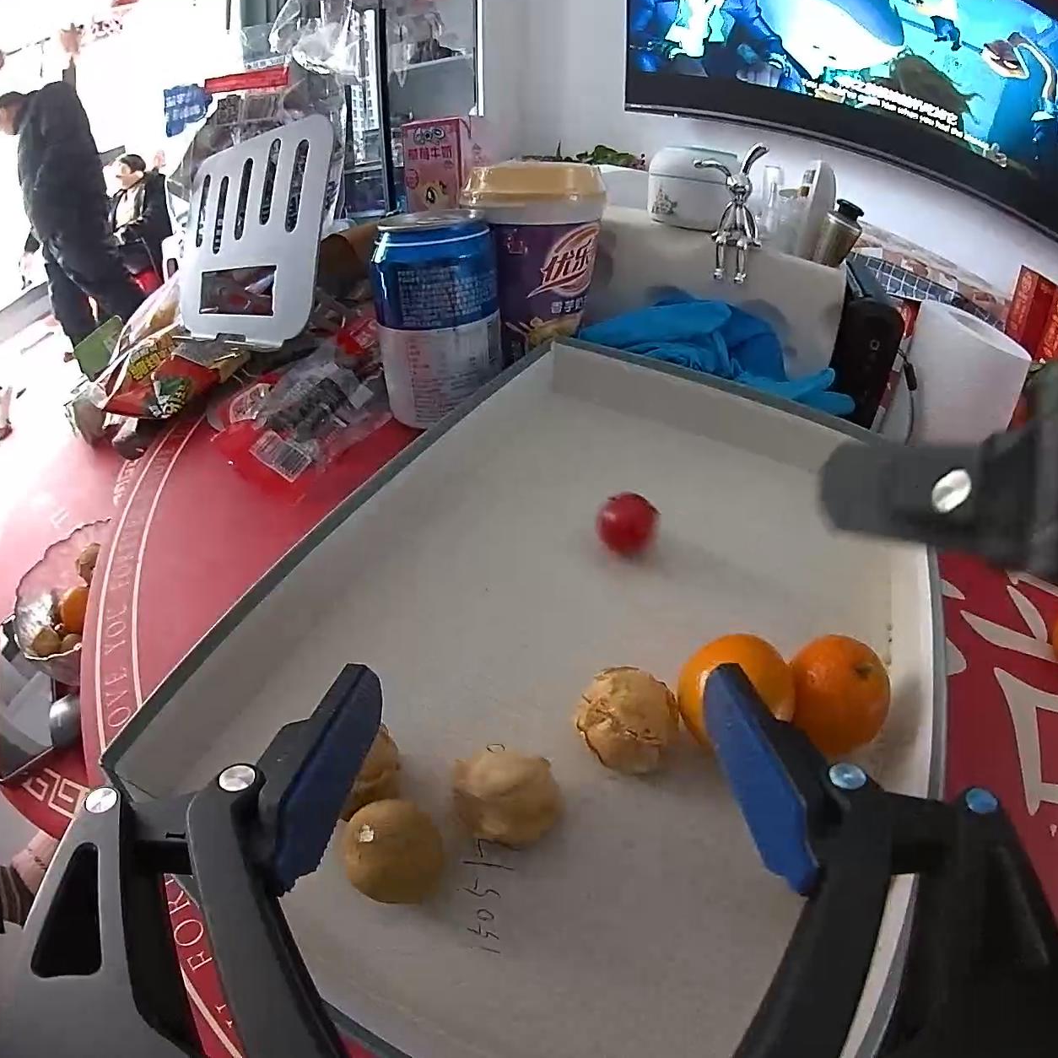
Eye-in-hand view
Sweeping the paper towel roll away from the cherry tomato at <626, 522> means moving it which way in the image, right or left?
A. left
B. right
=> B.
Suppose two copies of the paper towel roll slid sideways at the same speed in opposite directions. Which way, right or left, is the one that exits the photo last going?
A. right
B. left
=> B.
